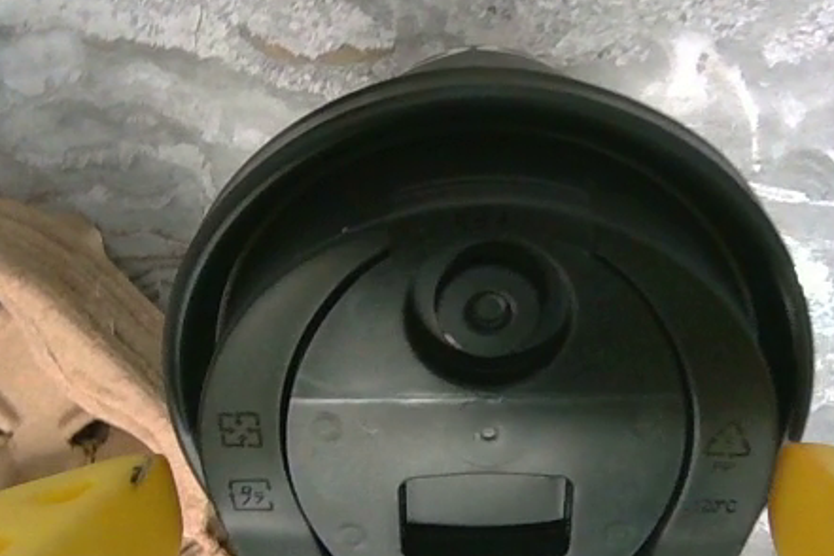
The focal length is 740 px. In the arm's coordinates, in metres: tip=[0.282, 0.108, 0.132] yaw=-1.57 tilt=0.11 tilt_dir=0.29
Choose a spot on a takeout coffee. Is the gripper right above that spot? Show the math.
Takeout coffee: at (485, 434)
Spot straight below the gripper: (476, 486)
Error right in the image ≈ 0.002 m
Error up in the image ≈ 0.011 m
Image right, in the arm's axes = (cos(yaw), sin(yaw)) = (cos(-1.57), sin(-1.57)) = (0.001, -1.000)
Image up, in the arm's axes = (-sin(yaw), cos(yaw)) = (1.000, 0.001)
Move = error right * image right + error up * image up = 0.002 * (0.001, -1.000) + 0.011 * (1.000, 0.001) = (0.011, -0.002) m
Goal = tip + move = (0.282, 0.108) + (0.011, -0.002) = (0.293, 0.106) m
Length of the move = sqrt(0.011^2 + (-0.002)^2) = 0.011 m
Lined up (within 0.02 m)? 0.011 < 0.02, so yes
